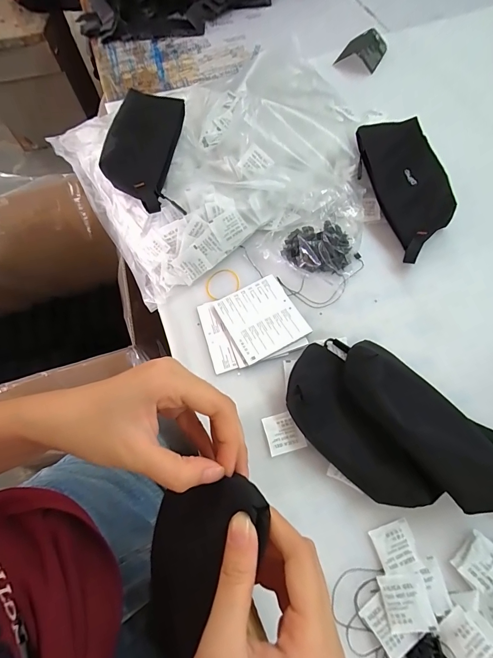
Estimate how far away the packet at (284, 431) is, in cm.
38.1
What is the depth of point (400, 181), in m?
0.464
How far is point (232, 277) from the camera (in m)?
0.474
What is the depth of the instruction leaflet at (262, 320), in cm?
44.4
